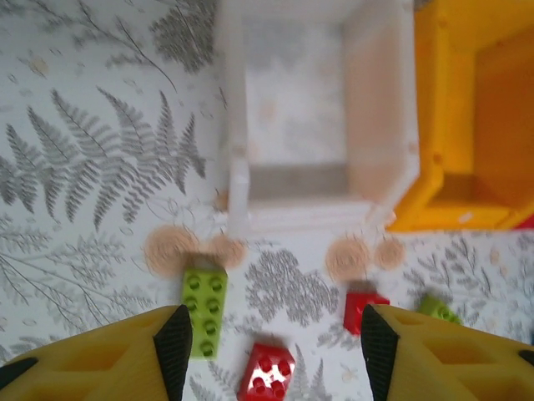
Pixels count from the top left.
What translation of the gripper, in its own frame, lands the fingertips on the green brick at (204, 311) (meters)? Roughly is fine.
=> It's 0.05 meters to the left, 0.10 meters down and 0.11 meters forward.
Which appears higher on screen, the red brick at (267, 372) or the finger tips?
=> The finger tips are higher in the image.
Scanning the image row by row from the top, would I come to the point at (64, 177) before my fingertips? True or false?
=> True.
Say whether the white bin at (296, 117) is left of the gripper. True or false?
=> false
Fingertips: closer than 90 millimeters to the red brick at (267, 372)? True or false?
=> false
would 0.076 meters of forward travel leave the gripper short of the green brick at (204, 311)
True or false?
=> true
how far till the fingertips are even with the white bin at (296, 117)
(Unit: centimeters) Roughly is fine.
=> It's 20 centimeters.
